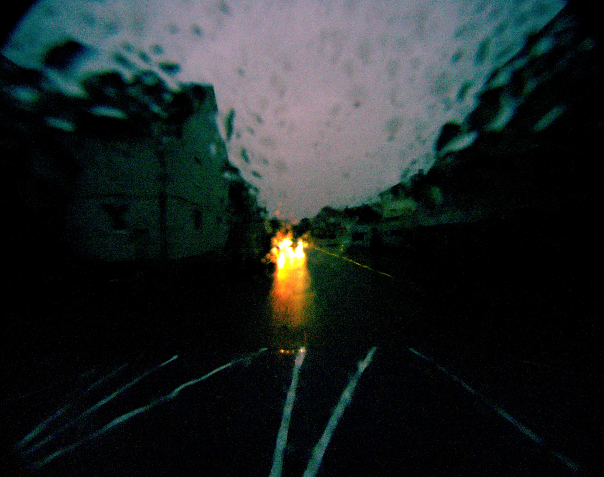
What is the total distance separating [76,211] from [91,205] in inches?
25.5

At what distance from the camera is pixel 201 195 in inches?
458

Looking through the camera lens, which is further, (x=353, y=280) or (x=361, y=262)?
(x=361, y=262)

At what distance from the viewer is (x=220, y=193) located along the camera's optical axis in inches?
593

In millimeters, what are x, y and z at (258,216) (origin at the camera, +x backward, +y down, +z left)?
(-37628, -4411, 7967)

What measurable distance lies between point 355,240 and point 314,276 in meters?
11.7

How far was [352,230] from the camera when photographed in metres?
20.0

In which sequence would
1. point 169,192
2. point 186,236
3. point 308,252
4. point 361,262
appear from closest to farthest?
point 169,192 < point 186,236 < point 361,262 < point 308,252

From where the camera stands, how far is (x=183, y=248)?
9.69 m

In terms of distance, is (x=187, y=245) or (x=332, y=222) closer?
(x=187, y=245)

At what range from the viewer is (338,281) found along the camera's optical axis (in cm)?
835

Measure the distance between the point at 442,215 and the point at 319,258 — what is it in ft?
29.5

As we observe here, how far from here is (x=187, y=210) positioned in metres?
10.2

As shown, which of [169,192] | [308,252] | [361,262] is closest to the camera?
[169,192]

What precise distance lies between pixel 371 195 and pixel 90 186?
66.3 meters

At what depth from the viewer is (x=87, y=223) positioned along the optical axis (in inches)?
346

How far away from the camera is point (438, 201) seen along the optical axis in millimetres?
13766

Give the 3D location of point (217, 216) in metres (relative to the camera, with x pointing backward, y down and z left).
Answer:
(-14.22, -1.65, 5.74)

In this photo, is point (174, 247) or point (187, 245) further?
point (187, 245)

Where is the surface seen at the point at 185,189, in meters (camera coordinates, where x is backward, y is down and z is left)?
(-9.89, -2.37, 5.50)

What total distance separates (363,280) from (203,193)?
31.8 ft

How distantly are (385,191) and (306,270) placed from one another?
112 feet

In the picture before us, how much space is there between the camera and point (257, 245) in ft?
34.5
